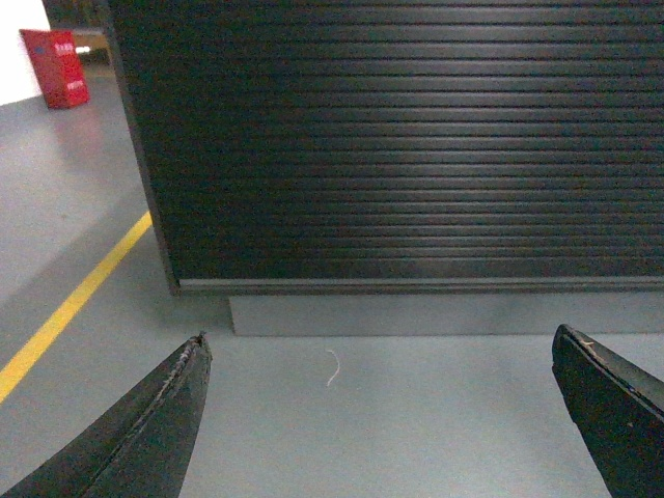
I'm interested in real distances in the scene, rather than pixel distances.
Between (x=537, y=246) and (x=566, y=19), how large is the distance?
0.368m

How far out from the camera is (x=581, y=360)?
0.088 meters

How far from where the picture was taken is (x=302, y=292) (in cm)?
81.7

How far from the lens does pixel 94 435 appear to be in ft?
0.232

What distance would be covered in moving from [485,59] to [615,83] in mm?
206

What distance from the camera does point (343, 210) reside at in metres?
0.730

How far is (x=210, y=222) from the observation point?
0.742 metres

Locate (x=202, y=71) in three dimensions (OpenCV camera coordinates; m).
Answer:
(-0.208, -0.278, 0.618)

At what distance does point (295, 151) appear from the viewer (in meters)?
0.681

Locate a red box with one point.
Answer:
(55, 70)

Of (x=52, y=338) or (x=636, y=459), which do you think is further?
(x=52, y=338)

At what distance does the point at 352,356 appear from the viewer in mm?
893

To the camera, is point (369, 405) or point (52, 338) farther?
point (52, 338)

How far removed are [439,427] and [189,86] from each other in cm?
70.1

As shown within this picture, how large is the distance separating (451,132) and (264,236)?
36.6cm

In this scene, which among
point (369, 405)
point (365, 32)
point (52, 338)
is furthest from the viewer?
point (52, 338)

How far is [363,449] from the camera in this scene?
70.5cm

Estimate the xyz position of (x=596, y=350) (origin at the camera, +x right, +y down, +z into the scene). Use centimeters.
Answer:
(5.3, 1.9, 8.7)
